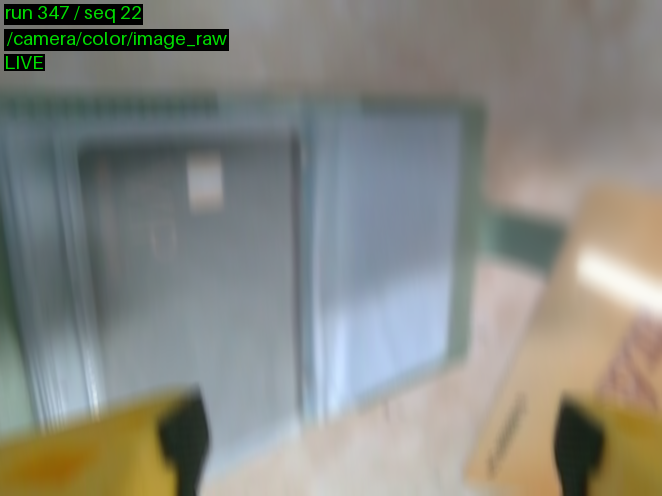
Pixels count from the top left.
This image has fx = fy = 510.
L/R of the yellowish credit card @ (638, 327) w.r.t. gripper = Right.
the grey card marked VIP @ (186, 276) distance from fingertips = 6.1 cm.
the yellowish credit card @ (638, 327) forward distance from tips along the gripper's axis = 2.3 cm.
